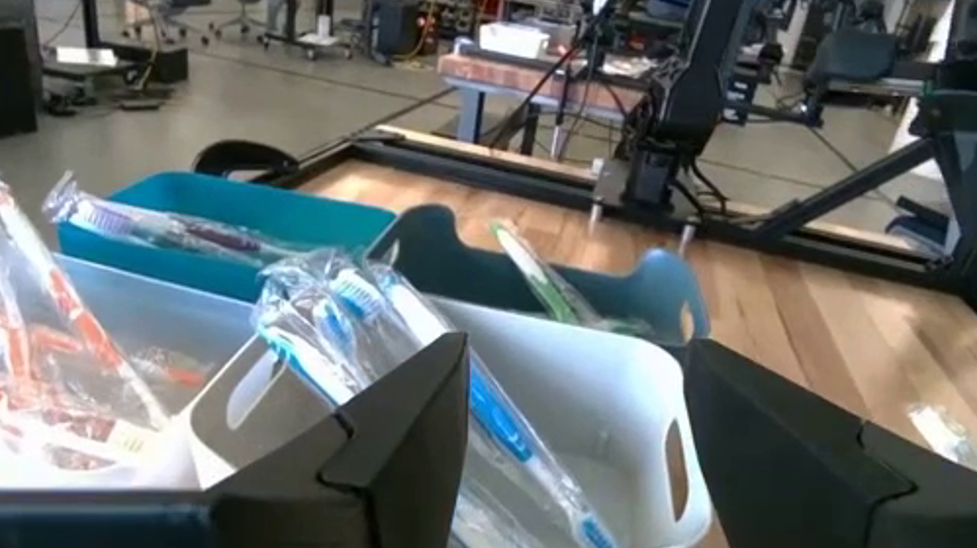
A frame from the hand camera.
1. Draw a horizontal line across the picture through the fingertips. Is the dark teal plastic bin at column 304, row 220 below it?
No.
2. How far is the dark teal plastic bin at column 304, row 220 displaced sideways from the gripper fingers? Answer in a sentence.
The side offset from the fingertips to the dark teal plastic bin at column 304, row 220 works out to 6.9 inches to the left.
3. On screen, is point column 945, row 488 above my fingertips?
No.
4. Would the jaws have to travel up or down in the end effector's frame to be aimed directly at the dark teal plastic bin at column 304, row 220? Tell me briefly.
Move the gripper down.
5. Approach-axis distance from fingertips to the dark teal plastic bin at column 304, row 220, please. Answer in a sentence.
The fingertips would draw level with the dark teal plastic bin at column 304, row 220 after a forward move of 14.3 inches.
